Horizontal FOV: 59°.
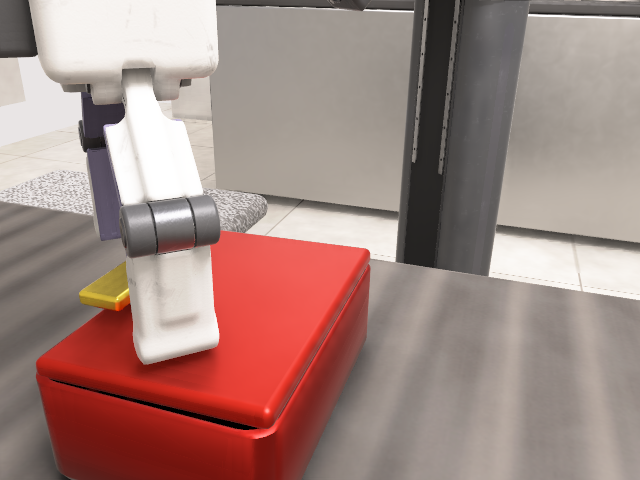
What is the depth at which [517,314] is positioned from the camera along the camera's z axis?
12.56 inches

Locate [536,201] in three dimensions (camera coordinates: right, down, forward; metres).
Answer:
(0.860, -0.153, 2.254)

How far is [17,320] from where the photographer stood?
30.5 cm

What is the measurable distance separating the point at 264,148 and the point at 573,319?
2.309 metres

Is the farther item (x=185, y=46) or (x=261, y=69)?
(x=261, y=69)

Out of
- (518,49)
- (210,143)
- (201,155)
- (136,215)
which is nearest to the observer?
(136,215)

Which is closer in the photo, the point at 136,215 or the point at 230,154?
the point at 136,215

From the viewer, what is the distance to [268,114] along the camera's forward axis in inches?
97.51

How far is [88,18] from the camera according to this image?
0.157 m

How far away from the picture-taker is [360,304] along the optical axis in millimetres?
259

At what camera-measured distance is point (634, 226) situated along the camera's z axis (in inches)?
85.52

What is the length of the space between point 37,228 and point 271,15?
2093 millimetres

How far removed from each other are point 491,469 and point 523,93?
2.124 meters

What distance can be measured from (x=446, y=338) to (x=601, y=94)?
206.4cm

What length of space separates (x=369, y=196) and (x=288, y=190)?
37.9 cm

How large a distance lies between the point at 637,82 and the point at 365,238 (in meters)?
1.124

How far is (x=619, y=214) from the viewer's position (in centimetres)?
217.3

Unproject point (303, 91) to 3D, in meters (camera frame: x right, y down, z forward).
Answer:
(-0.069, -0.625, 2.387)

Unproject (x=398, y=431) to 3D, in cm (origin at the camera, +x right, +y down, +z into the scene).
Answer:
(3.2, 7.9, 23.3)

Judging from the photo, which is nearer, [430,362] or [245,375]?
[245,375]

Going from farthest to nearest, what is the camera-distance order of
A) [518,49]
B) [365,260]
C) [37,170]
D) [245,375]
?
[37,170] → [518,49] → [365,260] → [245,375]

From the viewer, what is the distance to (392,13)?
7.082 ft

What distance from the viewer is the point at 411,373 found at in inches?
10.56
